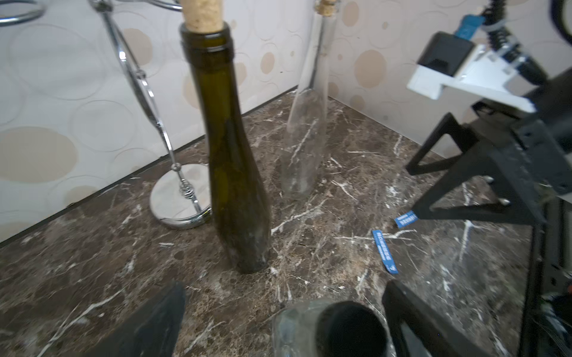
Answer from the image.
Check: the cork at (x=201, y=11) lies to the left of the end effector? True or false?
true

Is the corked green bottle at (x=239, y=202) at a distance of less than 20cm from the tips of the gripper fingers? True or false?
true

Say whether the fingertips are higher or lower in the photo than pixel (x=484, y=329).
higher

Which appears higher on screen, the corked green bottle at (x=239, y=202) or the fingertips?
the corked green bottle at (x=239, y=202)

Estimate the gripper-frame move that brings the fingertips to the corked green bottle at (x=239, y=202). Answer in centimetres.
left: 4.4, down: 2.3, forward: 10.5

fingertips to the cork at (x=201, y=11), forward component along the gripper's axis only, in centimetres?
5.8

